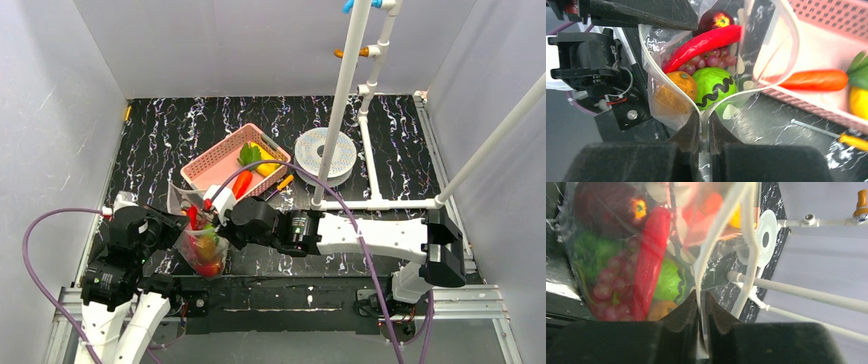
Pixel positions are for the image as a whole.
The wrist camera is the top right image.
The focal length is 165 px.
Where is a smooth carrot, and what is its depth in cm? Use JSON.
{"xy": [817, 80], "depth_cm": 30.9}
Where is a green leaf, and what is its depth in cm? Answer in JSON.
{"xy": [858, 67], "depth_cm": 30.4}
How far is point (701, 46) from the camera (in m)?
0.191
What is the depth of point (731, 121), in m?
0.337
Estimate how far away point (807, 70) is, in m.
0.350
